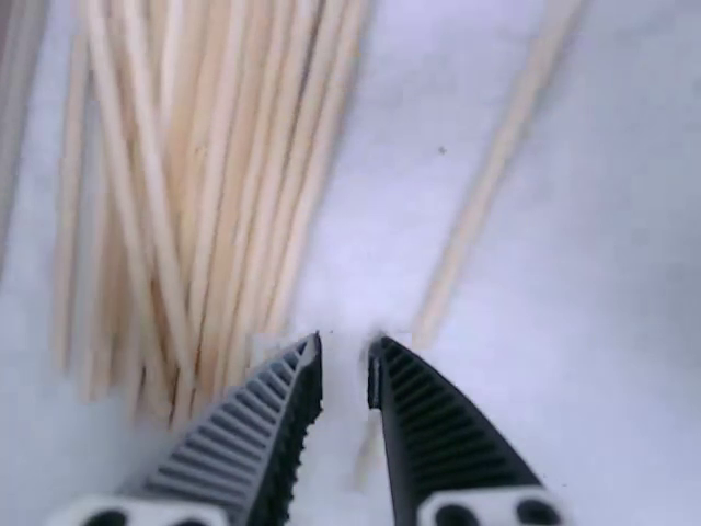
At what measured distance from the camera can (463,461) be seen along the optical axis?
9.0cm

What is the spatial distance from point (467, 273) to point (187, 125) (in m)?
0.09

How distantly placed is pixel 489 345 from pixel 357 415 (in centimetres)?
4.8

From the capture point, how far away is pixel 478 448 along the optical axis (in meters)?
0.09

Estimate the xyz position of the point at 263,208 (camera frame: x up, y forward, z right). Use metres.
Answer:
(0.014, 0.141, -0.022)

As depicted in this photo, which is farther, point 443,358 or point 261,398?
point 443,358

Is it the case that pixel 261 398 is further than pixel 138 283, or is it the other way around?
pixel 138 283

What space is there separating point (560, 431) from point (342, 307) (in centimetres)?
8.0

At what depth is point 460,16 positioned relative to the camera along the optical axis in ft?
0.40

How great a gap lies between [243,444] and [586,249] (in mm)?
104

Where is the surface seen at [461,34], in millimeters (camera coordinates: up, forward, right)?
(55, 124, 30)

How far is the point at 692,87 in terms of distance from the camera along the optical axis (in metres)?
0.12

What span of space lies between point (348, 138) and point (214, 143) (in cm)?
3.6

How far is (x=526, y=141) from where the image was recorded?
0.13 meters

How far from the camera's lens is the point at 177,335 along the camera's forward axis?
15.6 cm

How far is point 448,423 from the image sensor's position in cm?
10.0

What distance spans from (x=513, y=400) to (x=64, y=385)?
14.8 cm

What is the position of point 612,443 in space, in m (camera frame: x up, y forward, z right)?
(-0.059, 0.158, 0.087)

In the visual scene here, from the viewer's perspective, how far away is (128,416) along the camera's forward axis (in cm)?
17.1

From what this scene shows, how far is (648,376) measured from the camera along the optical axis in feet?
0.49
